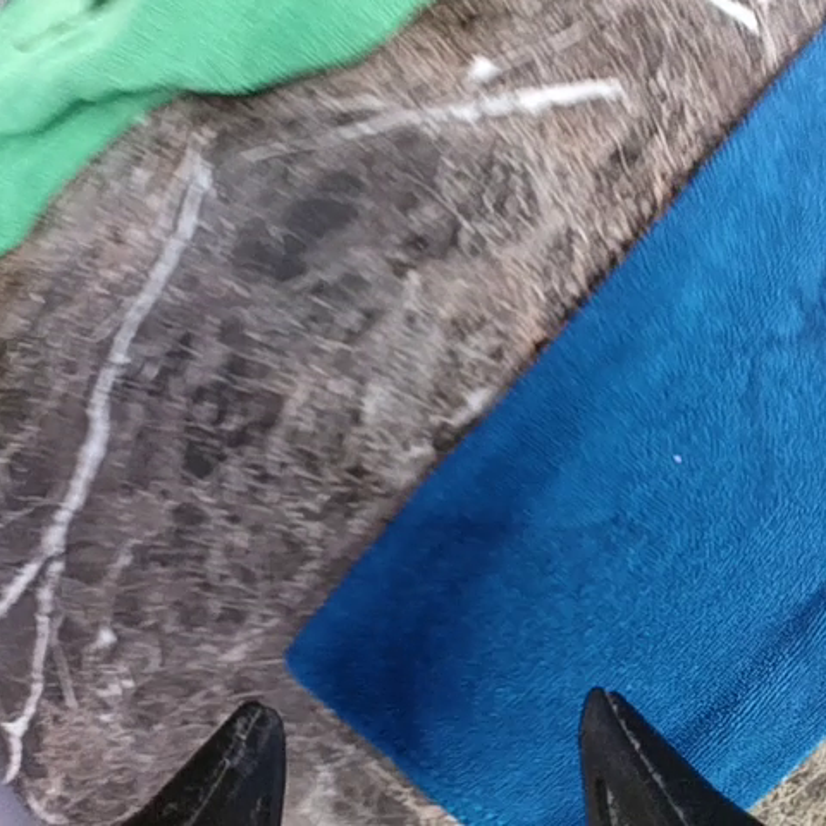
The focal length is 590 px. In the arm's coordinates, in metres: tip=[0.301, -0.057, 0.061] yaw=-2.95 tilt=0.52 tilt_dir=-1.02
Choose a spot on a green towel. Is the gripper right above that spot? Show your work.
Green towel: at (57, 76)
Where the gripper would land: (473, 637)
Offset right in the picture ≈ -0.130 m
Offset up in the picture ≈ 0.176 m
Picture right, in the arm's axes = (cos(yaw), sin(yaw)) = (cos(-2.95), sin(-2.95)) = (-0.982, -0.190)
Picture up, in the arm's axes = (-sin(yaw), cos(yaw)) = (0.190, -0.982)
Move = offset right × picture right + offset up × picture up = -0.130 × (-0.982, -0.190) + 0.176 × (0.190, -0.982) = (0.161, -0.148) m
Target = tip + move = (0.301, -0.057) + (0.161, -0.148) = (0.462, -0.205) m
Distance to move = √(0.161² + (-0.148)²) = 0.219 m
Lined up (within 0.02 m)? 0.219 ≥ 0.02, so no
